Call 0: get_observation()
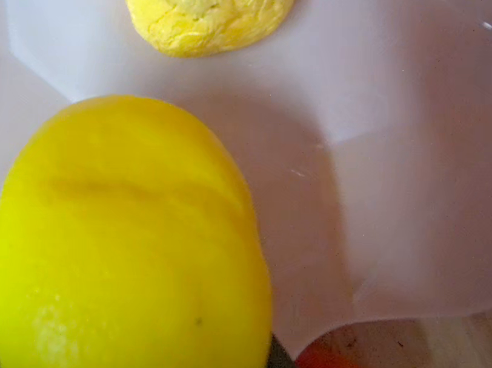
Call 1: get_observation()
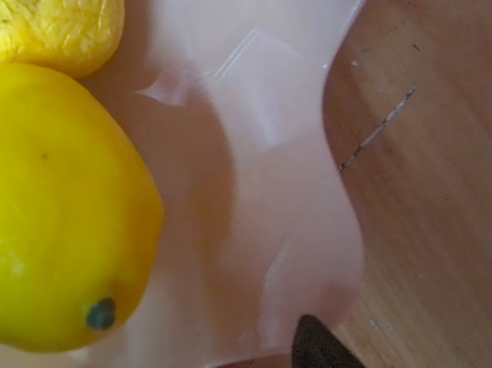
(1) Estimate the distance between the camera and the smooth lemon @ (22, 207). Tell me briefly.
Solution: 3.0 inches from the camera.
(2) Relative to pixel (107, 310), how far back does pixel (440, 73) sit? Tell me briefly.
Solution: 4.6 inches.
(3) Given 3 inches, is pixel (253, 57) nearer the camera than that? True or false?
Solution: False.
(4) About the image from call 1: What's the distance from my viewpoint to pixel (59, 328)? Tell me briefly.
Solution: 3.3 inches.
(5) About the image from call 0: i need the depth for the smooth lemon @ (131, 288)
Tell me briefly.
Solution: Somewhere near 2.9 inches.
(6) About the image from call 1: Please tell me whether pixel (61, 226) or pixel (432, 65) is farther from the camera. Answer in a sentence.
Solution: That's pixel (432, 65).
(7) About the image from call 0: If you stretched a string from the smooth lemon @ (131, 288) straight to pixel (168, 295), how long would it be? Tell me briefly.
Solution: Around 0.3 inches.
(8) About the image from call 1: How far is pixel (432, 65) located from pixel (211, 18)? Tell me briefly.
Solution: Just about 4.5 inches.
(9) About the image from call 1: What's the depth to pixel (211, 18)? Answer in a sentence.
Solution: It's 5.3 inches away.
